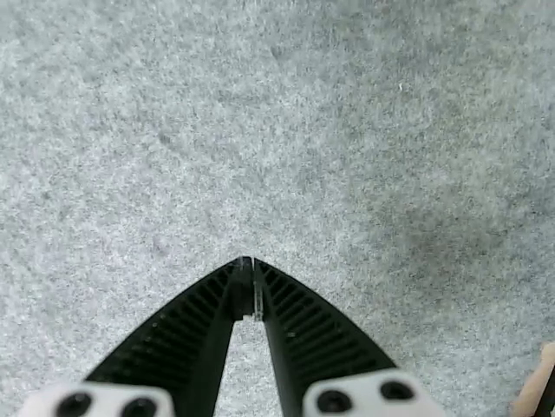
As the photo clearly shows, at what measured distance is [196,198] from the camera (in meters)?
0.23

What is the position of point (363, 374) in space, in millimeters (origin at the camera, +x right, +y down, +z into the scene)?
(19, 34, 79)

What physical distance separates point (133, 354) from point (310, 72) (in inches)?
6.48

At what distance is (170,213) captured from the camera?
23.1 cm

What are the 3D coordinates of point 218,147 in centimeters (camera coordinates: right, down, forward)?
(-2.7, -3.1, 21.9)

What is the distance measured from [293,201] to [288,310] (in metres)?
0.13

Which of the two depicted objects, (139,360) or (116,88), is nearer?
(139,360)

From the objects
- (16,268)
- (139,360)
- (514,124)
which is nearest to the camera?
(139,360)

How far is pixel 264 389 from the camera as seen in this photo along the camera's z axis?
26.5 cm

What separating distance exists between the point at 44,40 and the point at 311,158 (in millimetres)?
153

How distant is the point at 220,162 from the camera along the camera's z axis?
0.726ft

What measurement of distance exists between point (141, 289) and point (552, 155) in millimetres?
247

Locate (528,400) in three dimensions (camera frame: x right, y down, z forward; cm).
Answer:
(17.5, 13.1, 26.2)

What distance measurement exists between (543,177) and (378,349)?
0.19 metres

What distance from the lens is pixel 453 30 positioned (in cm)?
19.8

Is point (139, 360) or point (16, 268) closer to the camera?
point (139, 360)

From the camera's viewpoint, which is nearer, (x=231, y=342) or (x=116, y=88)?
(x=116, y=88)

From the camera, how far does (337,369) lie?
8.2 centimetres

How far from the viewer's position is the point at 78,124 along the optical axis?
0.22m

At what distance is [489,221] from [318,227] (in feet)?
0.32

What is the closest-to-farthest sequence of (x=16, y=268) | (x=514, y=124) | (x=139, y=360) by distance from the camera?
(x=139, y=360) < (x=514, y=124) < (x=16, y=268)

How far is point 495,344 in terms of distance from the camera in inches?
9.83

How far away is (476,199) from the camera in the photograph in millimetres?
222
